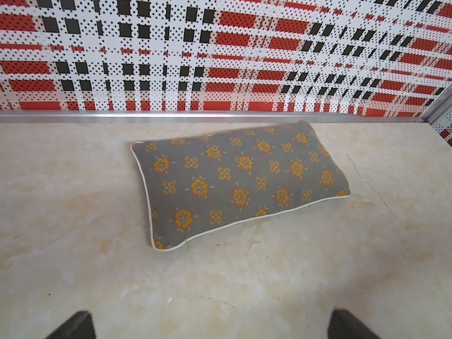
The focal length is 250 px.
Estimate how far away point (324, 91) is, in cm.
63.9
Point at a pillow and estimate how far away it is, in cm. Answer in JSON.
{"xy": [239, 179], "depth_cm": 37.7}
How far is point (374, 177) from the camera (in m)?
0.533
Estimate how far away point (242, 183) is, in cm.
37.6
